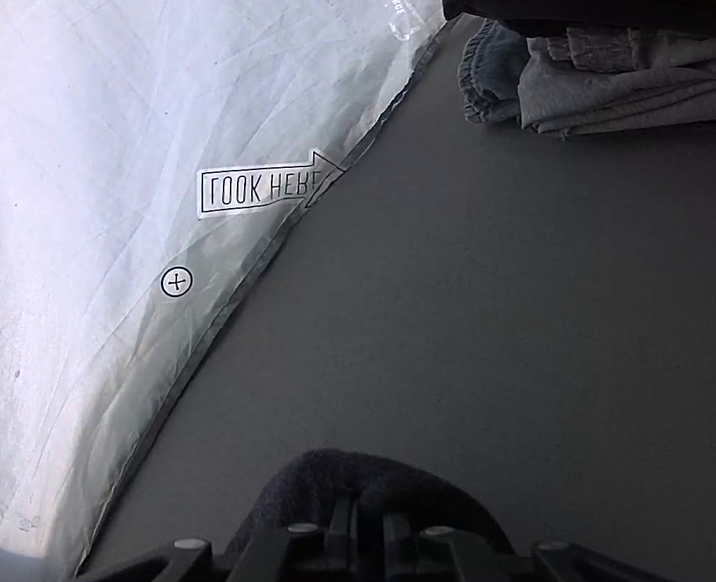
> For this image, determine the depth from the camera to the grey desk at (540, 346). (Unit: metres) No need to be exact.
0.28m
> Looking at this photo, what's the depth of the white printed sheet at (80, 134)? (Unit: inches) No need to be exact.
15in
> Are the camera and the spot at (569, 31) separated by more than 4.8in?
yes
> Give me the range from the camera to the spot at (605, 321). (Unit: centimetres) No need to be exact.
26cm
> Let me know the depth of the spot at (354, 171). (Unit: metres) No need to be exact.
0.50m
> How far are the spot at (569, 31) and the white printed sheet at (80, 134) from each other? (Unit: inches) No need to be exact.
14in
